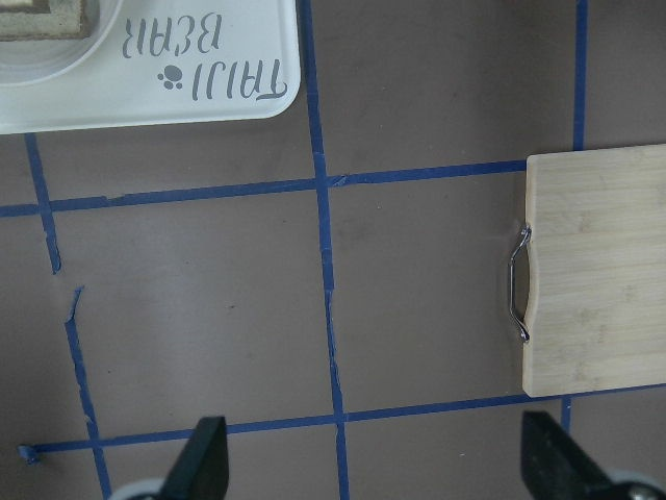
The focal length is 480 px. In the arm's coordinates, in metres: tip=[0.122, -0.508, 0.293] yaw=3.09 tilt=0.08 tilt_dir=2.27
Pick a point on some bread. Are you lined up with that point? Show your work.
Bread: pixel (66, 21)
Spot straight below the gripper: (330, 258)
Gap right in the picture: about -0.195 m
Gap up in the picture: about 0.198 m
Picture right, in the arm's axes = (cos(yaw), sin(yaw)) = (cos(3.09), sin(3.09)) = (-0.999, 0.052)
Picture up, in the arm's axes = (-sin(yaw), cos(yaw)) = (-0.052, -0.999)
Move = gap right * picture right + gap up * picture up = -0.195 * (-0.999, 0.052) + 0.198 * (-0.052, -0.999) = (0.185, -0.208) m
Goal = tip + move = (0.122, -0.508) + (0.185, -0.208) = (0.307, -0.716) m
Length of the move = sqrt(0.185^2 + (-0.208)^2) = 0.278 m
Lined up (within 0.02 m)? 0.278 >= 0.02, so no
